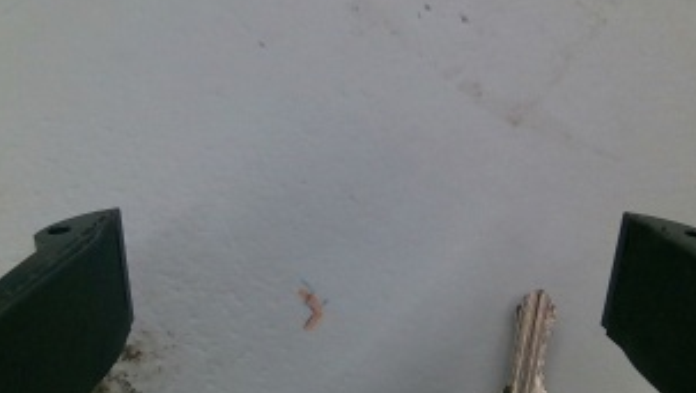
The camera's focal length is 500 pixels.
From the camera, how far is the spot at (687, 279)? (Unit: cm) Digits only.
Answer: 8.1
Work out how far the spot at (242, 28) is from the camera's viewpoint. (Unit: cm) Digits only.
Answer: 17.6
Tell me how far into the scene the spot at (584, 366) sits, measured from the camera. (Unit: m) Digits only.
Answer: 0.136
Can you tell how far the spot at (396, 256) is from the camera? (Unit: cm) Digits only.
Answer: 14.5
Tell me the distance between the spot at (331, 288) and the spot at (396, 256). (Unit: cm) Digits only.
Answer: 2.1
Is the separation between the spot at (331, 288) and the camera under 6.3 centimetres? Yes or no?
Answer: No.
